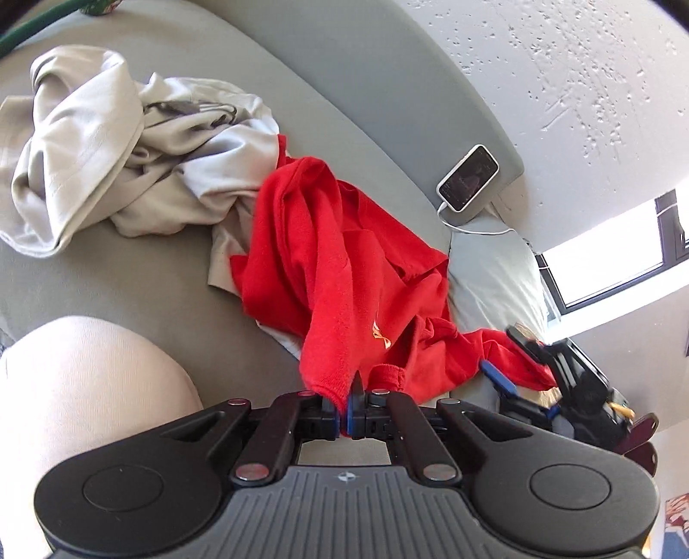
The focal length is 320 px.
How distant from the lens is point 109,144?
12.8 cm

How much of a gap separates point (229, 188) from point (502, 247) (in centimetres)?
66.5

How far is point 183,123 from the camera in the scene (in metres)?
0.18

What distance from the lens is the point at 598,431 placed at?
241 millimetres

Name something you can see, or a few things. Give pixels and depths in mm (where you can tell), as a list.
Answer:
- phone (467, 177): 641 mm
- red garment (345, 267)
- light cushion (495, 267): 629 mm
- white cable (488, 234)
- grey sofa (366, 86): 542 mm

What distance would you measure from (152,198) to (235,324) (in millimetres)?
106

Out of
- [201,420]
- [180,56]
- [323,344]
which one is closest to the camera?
[201,420]

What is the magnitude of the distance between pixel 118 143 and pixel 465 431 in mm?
215

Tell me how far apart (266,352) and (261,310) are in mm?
37

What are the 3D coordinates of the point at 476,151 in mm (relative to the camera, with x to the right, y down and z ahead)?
(284, -334, 616)

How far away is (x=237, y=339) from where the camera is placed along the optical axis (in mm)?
212

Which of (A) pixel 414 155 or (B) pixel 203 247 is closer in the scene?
(B) pixel 203 247

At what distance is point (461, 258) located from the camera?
632 millimetres

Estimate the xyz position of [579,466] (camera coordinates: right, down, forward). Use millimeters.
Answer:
(52, 37, 51)

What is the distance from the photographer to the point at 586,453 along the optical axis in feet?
0.18

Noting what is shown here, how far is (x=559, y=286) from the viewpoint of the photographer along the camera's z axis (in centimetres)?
115.2

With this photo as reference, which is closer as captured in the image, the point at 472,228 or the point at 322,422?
the point at 322,422

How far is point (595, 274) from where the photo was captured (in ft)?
3.44
